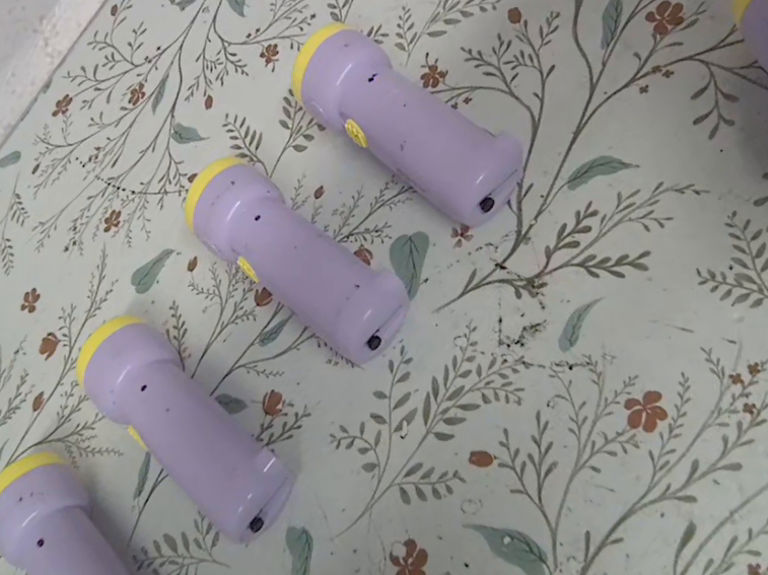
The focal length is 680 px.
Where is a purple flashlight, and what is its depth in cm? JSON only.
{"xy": [226, 471], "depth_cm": 28.9}
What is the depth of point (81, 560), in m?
0.31
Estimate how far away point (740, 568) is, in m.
0.22
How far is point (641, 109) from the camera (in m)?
0.29
